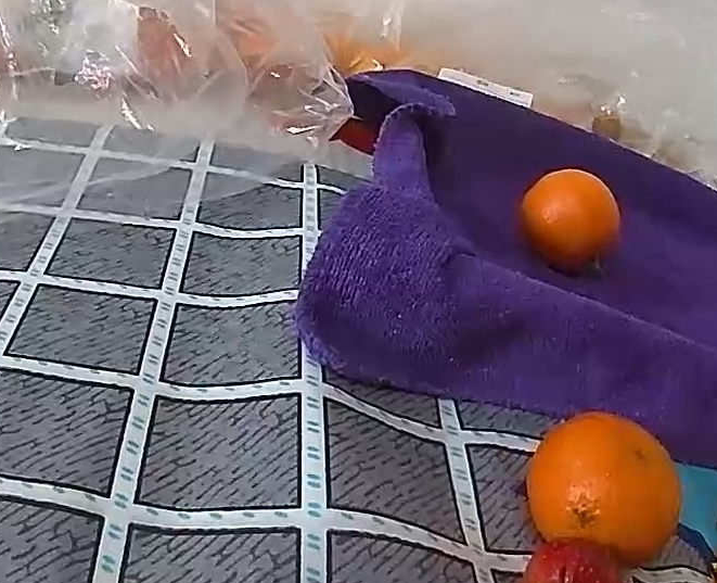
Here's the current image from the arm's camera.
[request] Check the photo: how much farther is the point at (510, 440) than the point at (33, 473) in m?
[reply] 0.051 meters more distance.
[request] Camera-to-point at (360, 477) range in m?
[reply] I'd say 0.148 meters.
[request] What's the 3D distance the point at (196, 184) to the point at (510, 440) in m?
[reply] Around 0.147 meters, point to point.
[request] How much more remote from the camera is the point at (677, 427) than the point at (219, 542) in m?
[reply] The point at (677, 427) sits 0.061 meters further back.
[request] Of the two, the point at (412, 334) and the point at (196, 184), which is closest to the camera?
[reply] The point at (412, 334) is in front.
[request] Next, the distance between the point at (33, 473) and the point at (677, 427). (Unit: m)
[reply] That's roughly 0.182 meters.
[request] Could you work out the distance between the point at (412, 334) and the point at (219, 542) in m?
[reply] It's about 0.076 meters.
